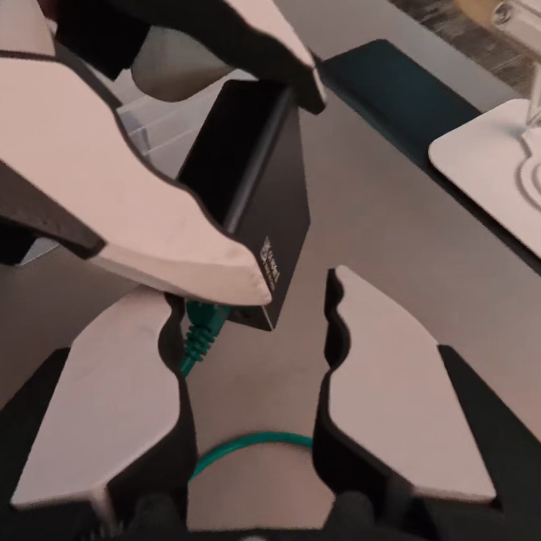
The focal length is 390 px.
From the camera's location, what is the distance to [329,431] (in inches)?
2.77

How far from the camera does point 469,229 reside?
360 mm

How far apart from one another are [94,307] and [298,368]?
165 millimetres

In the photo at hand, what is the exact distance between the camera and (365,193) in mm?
375

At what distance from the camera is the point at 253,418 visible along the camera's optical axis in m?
0.265

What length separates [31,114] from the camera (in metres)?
0.080

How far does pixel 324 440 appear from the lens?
0.234 ft

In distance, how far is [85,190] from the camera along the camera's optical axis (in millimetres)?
84

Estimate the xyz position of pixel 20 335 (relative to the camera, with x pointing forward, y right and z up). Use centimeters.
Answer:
(28.4, -18.8, -5.0)

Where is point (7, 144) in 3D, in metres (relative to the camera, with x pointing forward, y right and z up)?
(0.076, -0.052, 0.024)

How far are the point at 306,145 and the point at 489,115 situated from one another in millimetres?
205

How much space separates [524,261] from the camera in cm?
34.8

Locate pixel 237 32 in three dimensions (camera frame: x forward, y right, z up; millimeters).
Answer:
(122, -10, 71)

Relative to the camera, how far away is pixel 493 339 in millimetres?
307
